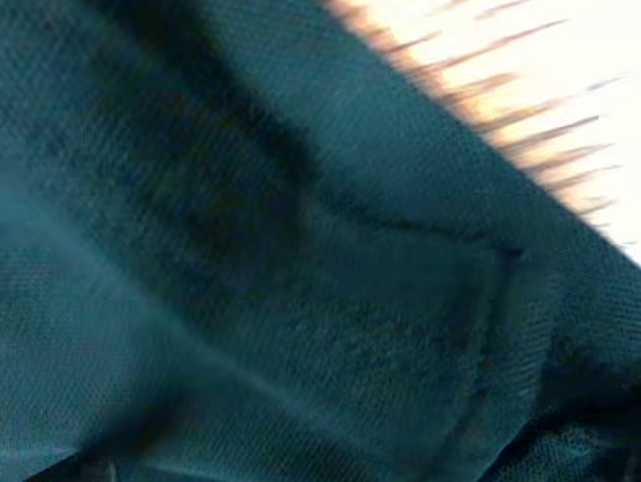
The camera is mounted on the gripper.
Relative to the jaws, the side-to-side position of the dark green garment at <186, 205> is 28 millimeters left.
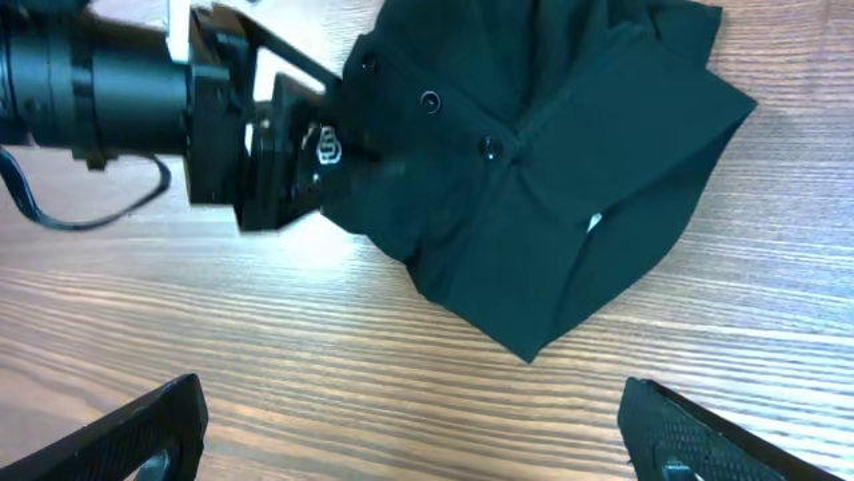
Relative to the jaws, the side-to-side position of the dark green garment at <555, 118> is 78 millimeters right.
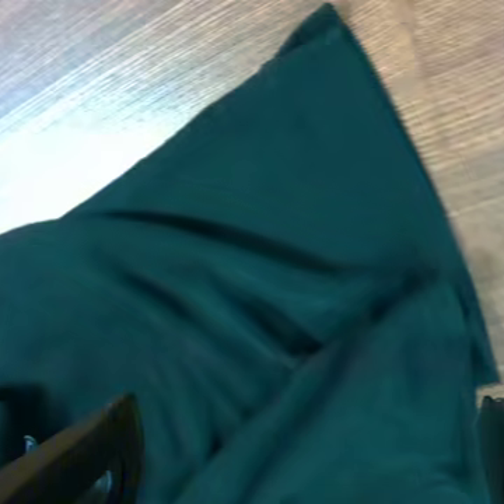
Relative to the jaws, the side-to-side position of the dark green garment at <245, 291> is 50 millimeters left.
